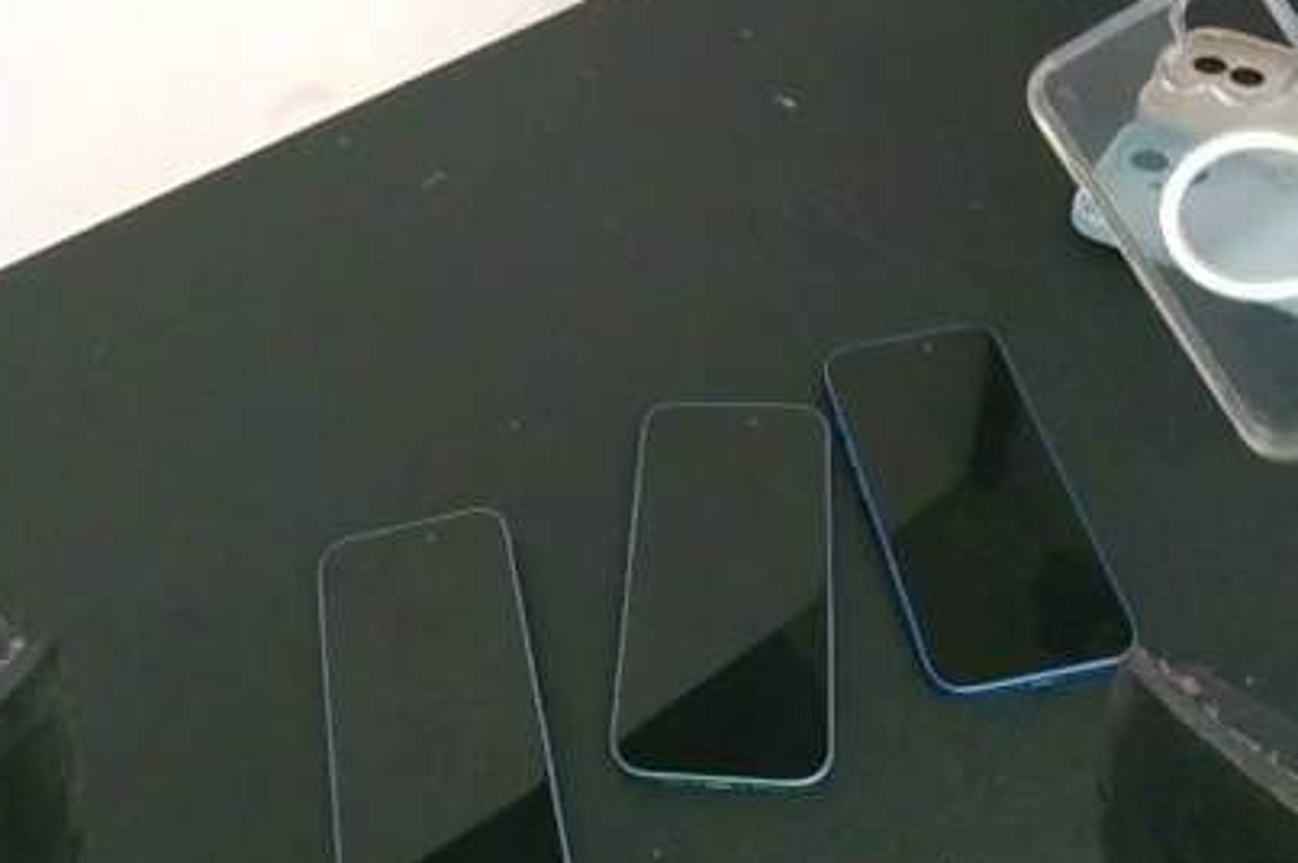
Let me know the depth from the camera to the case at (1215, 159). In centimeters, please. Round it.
Approx. 38 cm.

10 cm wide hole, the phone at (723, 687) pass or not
Yes.

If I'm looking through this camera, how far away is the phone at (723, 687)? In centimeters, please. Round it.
Approx. 41 cm.

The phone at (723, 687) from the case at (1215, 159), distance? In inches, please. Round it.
Approx. 9 in.

